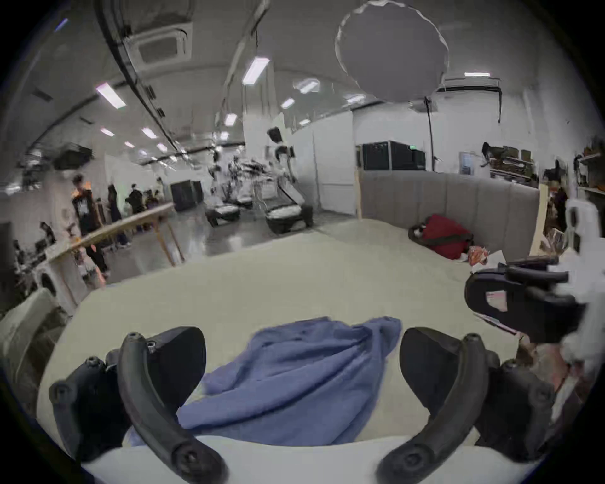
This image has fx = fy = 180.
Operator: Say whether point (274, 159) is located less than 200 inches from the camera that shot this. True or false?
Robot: true
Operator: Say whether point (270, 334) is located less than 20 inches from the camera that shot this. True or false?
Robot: true
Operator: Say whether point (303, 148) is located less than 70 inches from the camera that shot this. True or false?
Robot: false
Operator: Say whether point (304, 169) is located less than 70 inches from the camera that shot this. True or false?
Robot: false
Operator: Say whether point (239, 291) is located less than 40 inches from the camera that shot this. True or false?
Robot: true
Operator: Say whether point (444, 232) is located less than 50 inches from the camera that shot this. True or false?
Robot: true
